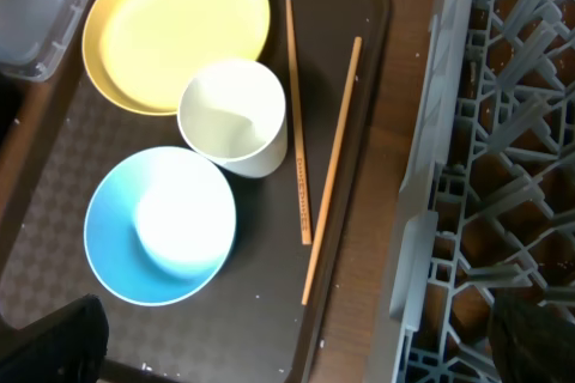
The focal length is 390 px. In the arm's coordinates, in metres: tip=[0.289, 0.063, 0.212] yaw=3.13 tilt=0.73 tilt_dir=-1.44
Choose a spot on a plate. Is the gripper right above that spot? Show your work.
Plate: pixel (162, 26)
Going straight down, the gripper lands at: (326, 311)
Error right in the image ~ -0.158 m
Error up in the image ~ 0.270 m
Image right, in the arm's axes = (cos(yaw), sin(yaw)) = (cos(3.13), sin(3.13)) = (-1.000, 0.012)
Image up, in the arm's axes = (-sin(yaw), cos(yaw)) = (-0.012, -1.000)
Move = error right * image right + error up * image up = -0.158 * (-1.000, 0.012) + 0.270 * (-0.012, -1.000) = (0.155, -0.272) m
New position = tip + move = (0.289, 0.063) + (0.155, -0.272) = (0.444, -0.209) m
Length of the move = sqrt(0.155**2 + (-0.272)**2) = 0.313 m
Lined up (within 0.02 m)? 0.313 >= 0.02, so no
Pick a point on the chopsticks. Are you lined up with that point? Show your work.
Chopsticks: pixel (330, 176)
Going straight down, the gripper lands at: (326, 311)
Error right in the image ~ 0.006 m
Error up in the image ~ 0.108 m
Image right, in the arm's axes = (cos(yaw), sin(yaw)) = (cos(3.13), sin(3.13)) = (-1.000, 0.012)
Image up, in the arm's axes = (-sin(yaw), cos(yaw)) = (-0.012, -1.000)
Move = error right * image right + error up * image up = 0.006 * (-1.000, 0.012) + 0.108 * (-0.012, -1.000) = (-0.007, -0.108) m
New position = tip + move = (0.289, 0.063) + (-0.007, -0.108) = (0.282, -0.045) m
Length of the move = sqrt((-0.007)**2 + (-0.108)**2) = 0.108 m
Lined up (within 0.02 m)? 0.108 >= 0.02, so no
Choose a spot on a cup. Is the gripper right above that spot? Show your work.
Cup: pixel (231, 116)
Going straight down, the gripper lands at: (326, 311)
Error right in the image ~ -0.076 m
Error up in the image ~ 0.158 m
Image right, in the arm's axes = (cos(yaw), sin(yaw)) = (cos(3.13), sin(3.13)) = (-1.000, 0.012)
Image up, in the arm's axes = (-sin(yaw), cos(yaw)) = (-0.012, -1.000)
Move = error right * image right + error up * image up = -0.076 * (-1.000, 0.012) + 0.158 * (-0.012, -1.000) = (0.074, -0.159) m
New position = tip + move = (0.289, 0.063) + (0.074, -0.159) = (0.363, -0.096) m
Length of the move = sqrt(0.074**2 + (-0.159)**2) = 0.175 m
Lined up (within 0.02 m)? 0.175 >= 0.02, so no
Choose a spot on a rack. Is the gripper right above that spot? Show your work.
Rack: pixel (533, 152)
Going straight down, the gripper lands at: (326, 311)
Error right in the image ~ 0.164 m
Error up in the image ~ 0.118 m
Image right, in the arm's axes = (cos(yaw), sin(yaw)) = (cos(3.13), sin(3.13)) = (-1.000, 0.012)
Image up, in the arm's axes = (-sin(yaw), cos(yaw)) = (-0.012, -1.000)
Move = error right * image right + error up * image up = 0.164 * (-1.000, 0.012) + 0.118 * (-0.012, -1.000) = (-0.165, -0.116) m
New position = tip + move = (0.289, 0.063) + (-0.165, -0.116) = (0.124, -0.053) m
Length of the move = sqrt((-0.165)**2 + (-0.116)**2) = 0.202 m
Lined up (within 0.02 m)? 0.202 >= 0.02, so no
